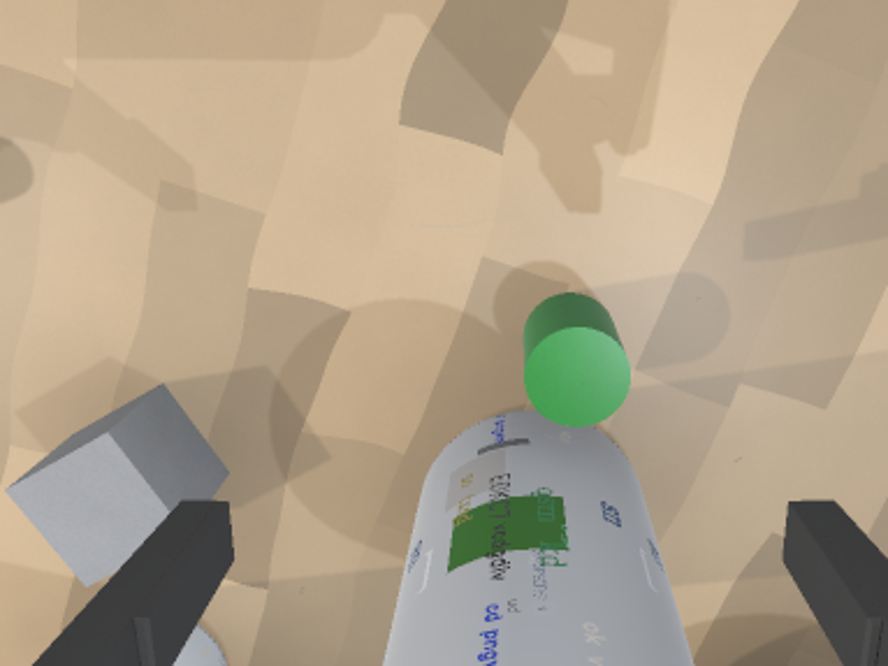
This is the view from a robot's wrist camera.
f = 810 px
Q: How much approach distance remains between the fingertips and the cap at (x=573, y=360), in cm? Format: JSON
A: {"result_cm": 7.8}
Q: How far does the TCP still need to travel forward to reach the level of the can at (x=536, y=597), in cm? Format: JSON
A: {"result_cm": 2.1}
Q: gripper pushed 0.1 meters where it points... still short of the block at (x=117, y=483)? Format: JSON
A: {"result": false}
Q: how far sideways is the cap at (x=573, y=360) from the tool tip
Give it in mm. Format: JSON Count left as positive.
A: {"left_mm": -16}
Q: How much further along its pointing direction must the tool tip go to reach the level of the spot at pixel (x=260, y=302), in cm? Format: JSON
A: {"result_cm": 11.0}
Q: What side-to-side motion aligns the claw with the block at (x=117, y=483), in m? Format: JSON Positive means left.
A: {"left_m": 0.099}
